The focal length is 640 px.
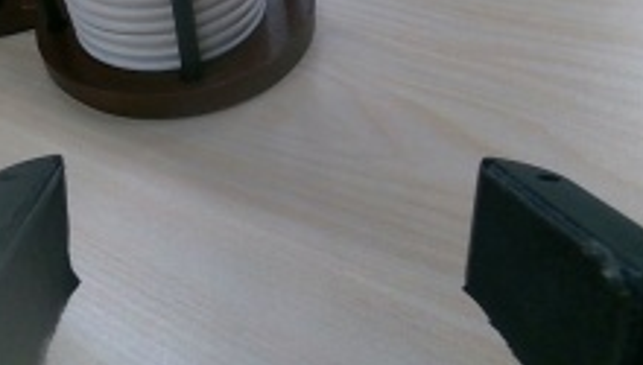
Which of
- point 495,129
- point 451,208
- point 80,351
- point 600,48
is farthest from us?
point 600,48

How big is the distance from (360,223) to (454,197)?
0.029 metres

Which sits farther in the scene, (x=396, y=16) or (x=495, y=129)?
(x=396, y=16)

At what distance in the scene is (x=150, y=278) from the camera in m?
0.171

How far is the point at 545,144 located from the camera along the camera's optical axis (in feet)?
0.675

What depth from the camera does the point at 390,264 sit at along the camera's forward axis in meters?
0.177

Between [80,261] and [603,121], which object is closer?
[80,261]

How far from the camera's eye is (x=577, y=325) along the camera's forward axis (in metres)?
0.080

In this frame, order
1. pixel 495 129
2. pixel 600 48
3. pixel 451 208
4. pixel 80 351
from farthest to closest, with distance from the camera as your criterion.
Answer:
pixel 600 48 > pixel 495 129 > pixel 451 208 > pixel 80 351

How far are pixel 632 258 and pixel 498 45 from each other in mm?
174

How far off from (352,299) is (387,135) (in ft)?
0.198

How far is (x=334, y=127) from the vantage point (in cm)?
21.0

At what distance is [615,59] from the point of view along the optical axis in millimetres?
231

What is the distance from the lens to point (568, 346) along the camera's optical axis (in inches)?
3.25

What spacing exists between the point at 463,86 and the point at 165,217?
10.9 cm

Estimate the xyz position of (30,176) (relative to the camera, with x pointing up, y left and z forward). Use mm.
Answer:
(1, 42, 87)

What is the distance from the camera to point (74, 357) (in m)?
0.155

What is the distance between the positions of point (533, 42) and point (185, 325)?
15.8 cm

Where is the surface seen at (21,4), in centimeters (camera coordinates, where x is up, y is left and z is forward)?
(7.2, 12.0, 23.8)

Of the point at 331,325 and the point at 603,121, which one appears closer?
the point at 331,325

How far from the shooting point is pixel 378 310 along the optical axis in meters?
0.168

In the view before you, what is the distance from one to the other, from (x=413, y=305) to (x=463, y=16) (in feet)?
0.414

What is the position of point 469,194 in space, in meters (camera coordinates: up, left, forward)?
(-0.003, -0.041, 0.193)
